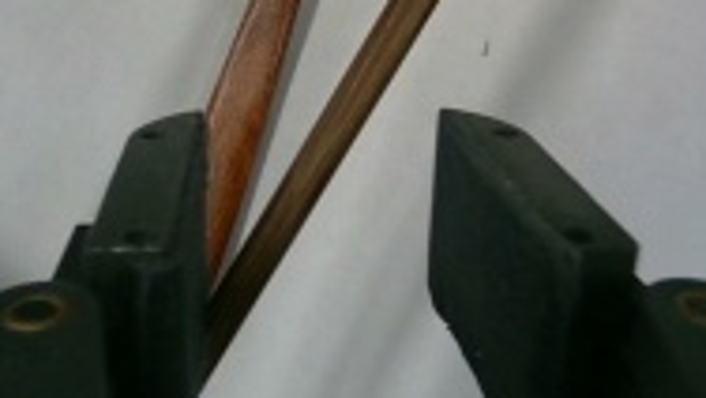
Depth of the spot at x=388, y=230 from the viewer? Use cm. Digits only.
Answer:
17.7
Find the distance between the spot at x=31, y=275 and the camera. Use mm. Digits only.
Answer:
176
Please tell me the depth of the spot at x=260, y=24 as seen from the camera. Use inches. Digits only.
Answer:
6.7
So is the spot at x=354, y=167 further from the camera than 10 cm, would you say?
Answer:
yes
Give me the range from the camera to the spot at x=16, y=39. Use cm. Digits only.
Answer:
17.8
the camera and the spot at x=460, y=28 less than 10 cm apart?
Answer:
no
